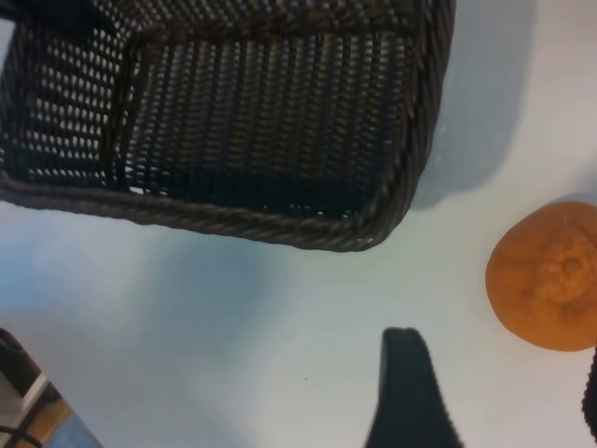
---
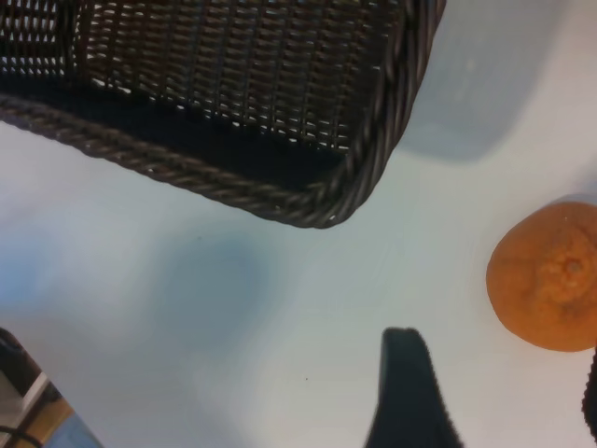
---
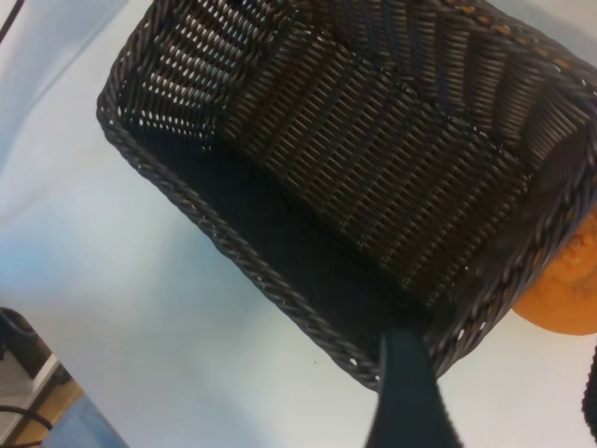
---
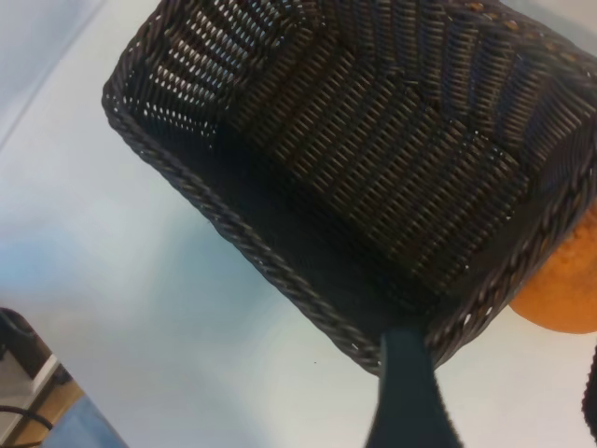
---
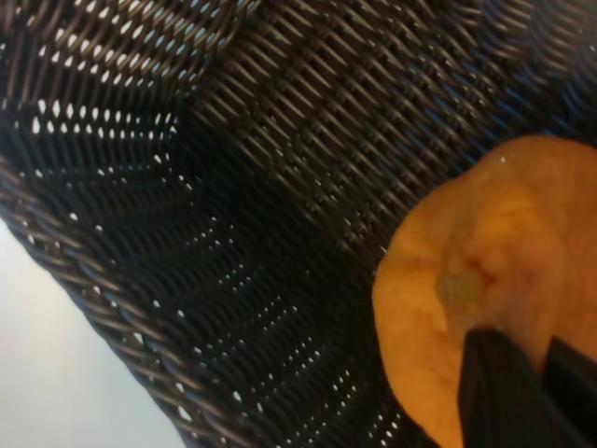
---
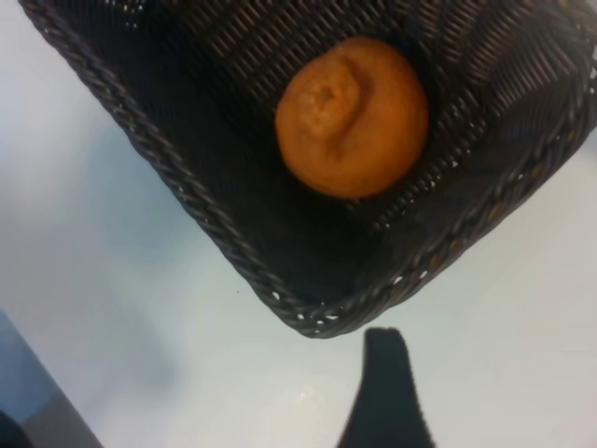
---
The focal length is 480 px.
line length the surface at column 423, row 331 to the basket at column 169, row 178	19 cm
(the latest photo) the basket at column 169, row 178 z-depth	26 cm
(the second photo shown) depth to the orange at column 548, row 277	27 cm
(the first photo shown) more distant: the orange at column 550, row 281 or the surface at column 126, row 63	The surface at column 126, row 63
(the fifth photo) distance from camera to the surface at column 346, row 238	23 cm
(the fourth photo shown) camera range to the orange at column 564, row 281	26 cm
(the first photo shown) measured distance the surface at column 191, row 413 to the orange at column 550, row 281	28 cm
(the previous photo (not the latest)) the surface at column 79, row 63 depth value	19 cm
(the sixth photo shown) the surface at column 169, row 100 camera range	30 cm
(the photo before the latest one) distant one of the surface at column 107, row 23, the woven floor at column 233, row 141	The woven floor at column 233, row 141
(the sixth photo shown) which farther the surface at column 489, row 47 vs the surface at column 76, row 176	The surface at column 76, row 176
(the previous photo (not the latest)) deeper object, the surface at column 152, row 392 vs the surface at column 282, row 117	The surface at column 282, row 117
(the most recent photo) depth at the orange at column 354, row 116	27 cm
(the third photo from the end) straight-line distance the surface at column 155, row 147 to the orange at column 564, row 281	28 cm
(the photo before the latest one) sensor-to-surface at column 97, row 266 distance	16 cm
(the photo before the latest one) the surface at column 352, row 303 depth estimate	22 cm
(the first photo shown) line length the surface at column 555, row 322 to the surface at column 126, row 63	39 cm
